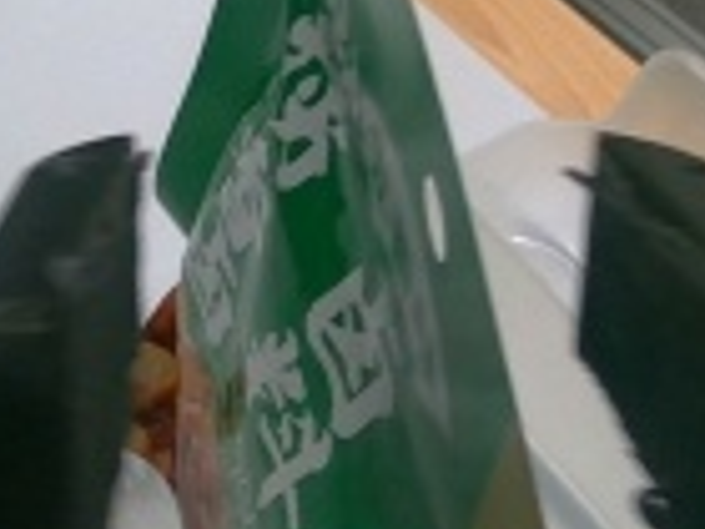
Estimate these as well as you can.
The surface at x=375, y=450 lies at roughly 4.6 inches from the camera.
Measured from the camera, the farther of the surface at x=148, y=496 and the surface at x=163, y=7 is the surface at x=163, y=7.
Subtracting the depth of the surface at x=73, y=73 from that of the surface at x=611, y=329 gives -11.5 inches.
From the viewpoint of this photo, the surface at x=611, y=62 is 17.3 inches away.
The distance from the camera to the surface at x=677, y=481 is 3.5 inches.
